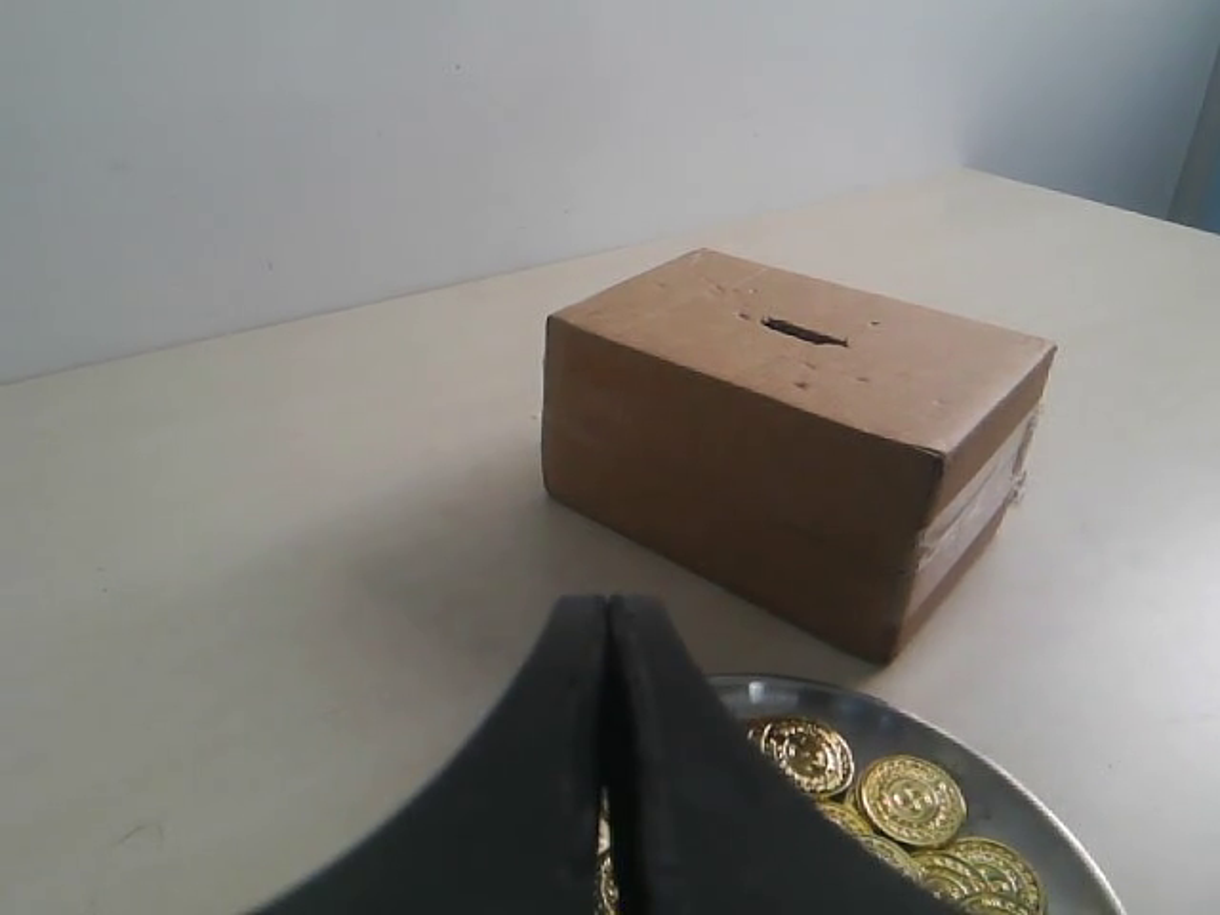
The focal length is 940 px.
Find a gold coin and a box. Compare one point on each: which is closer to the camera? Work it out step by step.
Gold coin: at (912, 801), depth ≈ 33.1 cm
Box: at (811, 439), depth ≈ 37.1 cm
Comparison: 33.1 < 37.1
Closer: gold coin
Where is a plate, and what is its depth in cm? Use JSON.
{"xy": [1005, 814], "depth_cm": 32.4}
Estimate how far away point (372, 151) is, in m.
0.662
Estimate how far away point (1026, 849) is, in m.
0.314
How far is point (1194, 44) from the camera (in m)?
1.245
